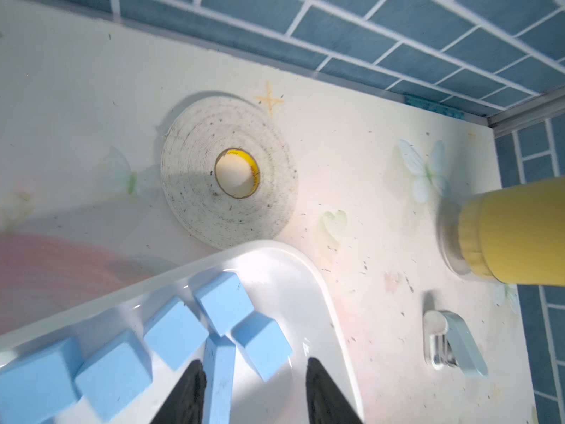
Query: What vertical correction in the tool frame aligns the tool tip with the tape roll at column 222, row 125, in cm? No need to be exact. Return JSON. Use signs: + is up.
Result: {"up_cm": 7}
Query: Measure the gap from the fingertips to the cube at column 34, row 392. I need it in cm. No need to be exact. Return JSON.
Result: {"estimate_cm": 12}
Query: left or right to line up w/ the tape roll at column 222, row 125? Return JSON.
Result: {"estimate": "left"}
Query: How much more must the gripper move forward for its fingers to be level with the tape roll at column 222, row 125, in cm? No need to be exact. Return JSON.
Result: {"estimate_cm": 16}
